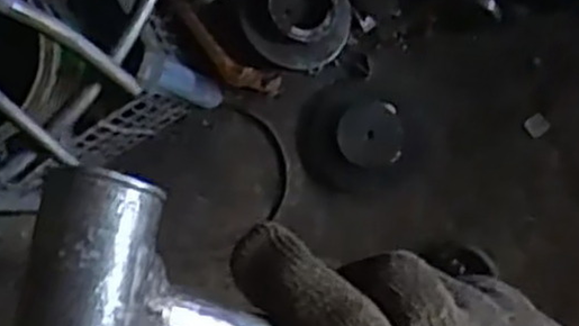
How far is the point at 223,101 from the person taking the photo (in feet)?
3.891

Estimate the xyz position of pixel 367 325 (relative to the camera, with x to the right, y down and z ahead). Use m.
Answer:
(0.022, 0.046, 0.254)

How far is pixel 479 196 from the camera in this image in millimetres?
1138

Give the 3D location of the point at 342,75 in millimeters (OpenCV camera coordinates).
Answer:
(67, -110, 1130)

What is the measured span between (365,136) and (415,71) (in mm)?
102

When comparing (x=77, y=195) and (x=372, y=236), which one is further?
(x=372, y=236)

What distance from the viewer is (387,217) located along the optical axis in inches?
44.72

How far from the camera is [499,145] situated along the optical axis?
1.130m

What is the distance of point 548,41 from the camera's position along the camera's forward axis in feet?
3.562

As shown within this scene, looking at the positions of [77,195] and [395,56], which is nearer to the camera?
[77,195]

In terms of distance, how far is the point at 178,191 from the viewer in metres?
1.175

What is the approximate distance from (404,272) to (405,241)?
874 millimetres

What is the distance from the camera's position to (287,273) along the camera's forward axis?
10.49 inches

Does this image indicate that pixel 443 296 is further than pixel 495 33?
No

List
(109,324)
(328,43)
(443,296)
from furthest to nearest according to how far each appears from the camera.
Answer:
(328,43) → (443,296) → (109,324)

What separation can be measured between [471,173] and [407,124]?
10.6cm

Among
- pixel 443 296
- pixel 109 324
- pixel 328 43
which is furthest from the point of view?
pixel 328 43

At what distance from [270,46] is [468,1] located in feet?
0.800

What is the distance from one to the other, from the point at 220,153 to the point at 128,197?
0.958 m

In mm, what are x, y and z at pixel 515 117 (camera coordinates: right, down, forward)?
(287, -58, 1120)

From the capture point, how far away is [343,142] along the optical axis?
3.694 ft

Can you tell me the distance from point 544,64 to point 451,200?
0.684 feet

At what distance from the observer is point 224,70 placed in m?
1.023
